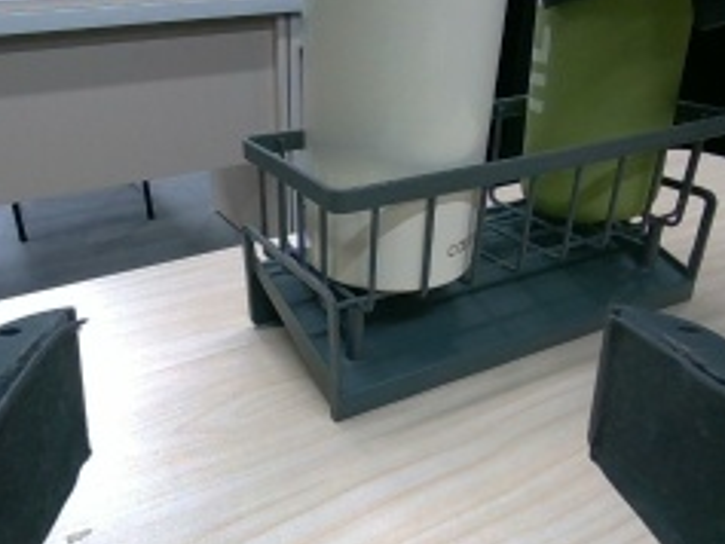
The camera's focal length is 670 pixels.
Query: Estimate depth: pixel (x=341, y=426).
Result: 28.7 centimetres
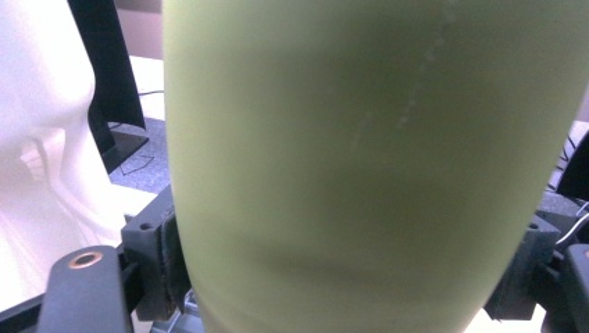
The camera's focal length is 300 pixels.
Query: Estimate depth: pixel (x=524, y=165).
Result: 4.9 centimetres
